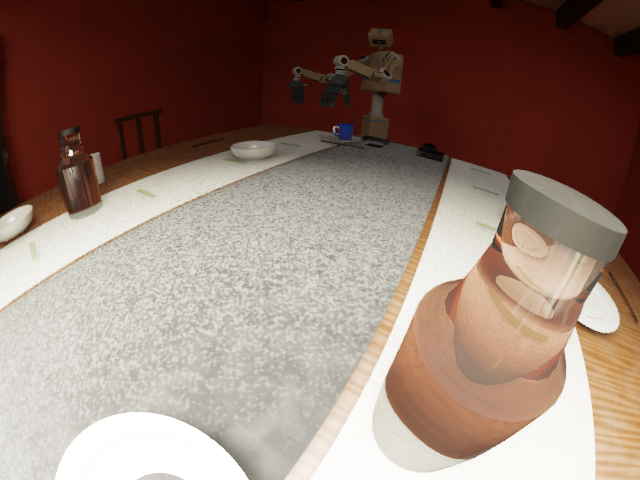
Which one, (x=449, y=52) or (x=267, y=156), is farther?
(x=449, y=52)

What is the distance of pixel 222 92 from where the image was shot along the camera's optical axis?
346.0 centimetres

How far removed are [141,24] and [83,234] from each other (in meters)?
3.23

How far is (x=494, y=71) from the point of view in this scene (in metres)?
2.38

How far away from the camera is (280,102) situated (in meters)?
4.10

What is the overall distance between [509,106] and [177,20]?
4.38 metres

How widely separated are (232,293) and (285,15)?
4.75 meters

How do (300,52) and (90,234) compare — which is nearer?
(90,234)

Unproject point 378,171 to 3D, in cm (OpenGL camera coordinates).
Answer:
(22.5, 26.3, -98.8)

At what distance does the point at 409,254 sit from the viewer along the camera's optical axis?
19.98 inches

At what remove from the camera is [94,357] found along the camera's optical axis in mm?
242

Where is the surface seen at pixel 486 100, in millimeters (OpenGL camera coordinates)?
(2122, 1778, -2624)

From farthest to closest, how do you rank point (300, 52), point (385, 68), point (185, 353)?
point (300, 52) > point (385, 68) > point (185, 353)

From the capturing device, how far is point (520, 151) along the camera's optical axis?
8.747 feet

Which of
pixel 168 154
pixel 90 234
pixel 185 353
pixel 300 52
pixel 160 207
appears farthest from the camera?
pixel 300 52

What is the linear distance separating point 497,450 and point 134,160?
1.60 m

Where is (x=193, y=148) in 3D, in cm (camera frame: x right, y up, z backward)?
(-67.7, 49.0, -126.5)

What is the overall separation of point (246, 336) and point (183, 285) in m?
0.15

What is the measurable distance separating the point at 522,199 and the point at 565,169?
4.00m

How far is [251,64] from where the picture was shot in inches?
145.56

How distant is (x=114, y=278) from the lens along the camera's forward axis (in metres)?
0.38

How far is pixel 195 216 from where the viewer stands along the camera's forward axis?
589 millimetres

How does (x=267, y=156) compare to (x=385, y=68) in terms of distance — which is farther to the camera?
(x=385, y=68)
